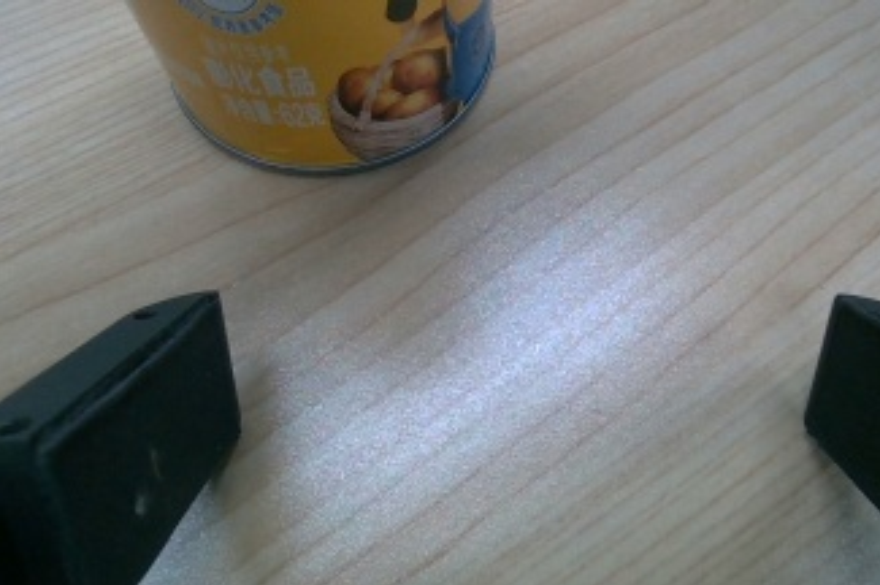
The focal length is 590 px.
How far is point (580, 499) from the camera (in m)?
0.093
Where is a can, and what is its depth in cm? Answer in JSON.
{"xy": [328, 69], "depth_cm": 9.4}
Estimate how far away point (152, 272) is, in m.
0.108
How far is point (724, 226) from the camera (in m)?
0.113
